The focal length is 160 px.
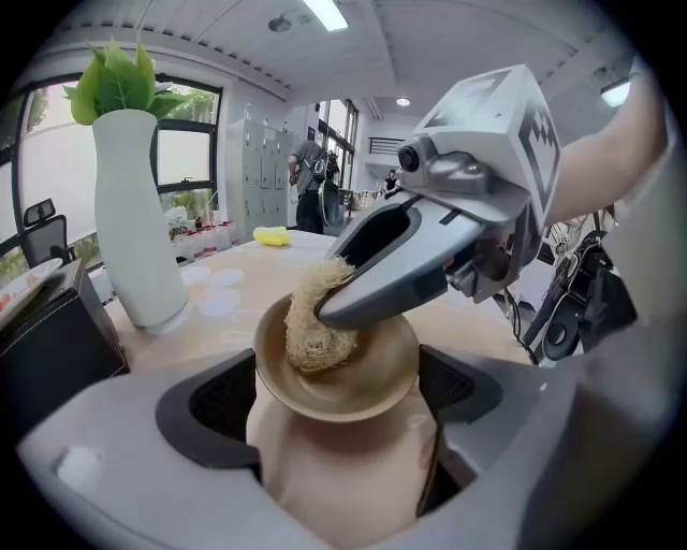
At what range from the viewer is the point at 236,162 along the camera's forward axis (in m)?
1.663

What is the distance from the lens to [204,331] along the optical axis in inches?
5.46

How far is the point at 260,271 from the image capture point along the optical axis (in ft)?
0.884

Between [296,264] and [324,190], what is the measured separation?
1328mm

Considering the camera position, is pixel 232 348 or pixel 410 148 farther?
pixel 232 348

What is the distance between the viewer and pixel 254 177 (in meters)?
1.894

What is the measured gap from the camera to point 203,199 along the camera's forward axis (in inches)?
74.51

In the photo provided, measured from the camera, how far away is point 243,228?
2.040 meters

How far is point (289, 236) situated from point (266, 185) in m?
2.295

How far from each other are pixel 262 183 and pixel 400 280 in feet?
8.502

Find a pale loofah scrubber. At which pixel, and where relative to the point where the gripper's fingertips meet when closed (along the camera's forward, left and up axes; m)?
[310, 328], offset (0.005, 0.028, 0.011)

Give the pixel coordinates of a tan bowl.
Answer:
(360, 395)

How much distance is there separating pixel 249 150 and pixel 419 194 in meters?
2.474

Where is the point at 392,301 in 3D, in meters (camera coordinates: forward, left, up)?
(0.095, -0.033, -0.019)

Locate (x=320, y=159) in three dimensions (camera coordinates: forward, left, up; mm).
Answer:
(1324, 164, 1044)

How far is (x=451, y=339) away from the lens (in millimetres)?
159

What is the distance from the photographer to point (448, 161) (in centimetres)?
9.2

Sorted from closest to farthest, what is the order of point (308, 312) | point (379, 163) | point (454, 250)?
point (454, 250), point (308, 312), point (379, 163)

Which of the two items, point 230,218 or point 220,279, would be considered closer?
point 220,279
